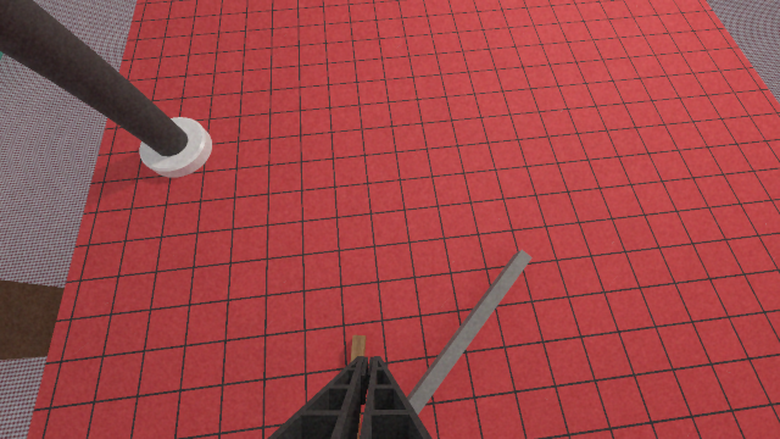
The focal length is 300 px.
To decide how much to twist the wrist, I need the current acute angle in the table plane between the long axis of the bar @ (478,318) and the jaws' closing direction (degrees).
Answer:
48°
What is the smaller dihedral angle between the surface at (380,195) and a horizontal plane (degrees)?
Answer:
0°
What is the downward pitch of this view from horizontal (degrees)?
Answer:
70°
